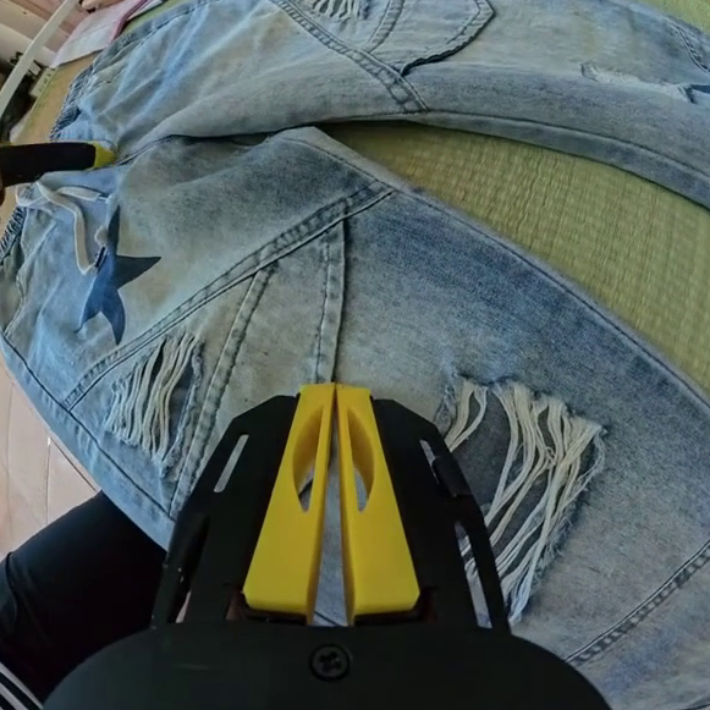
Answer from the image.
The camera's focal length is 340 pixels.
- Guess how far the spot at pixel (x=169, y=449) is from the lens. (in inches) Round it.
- 7 inches
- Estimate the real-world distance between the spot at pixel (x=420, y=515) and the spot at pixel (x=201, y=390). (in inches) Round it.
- 6 inches
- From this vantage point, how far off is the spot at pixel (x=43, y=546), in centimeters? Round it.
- 18 centimeters
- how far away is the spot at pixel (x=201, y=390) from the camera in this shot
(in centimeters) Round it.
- 17 centimeters
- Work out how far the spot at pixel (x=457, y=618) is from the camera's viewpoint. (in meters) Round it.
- 0.05 meters
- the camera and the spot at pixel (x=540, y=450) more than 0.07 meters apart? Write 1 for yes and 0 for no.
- 1
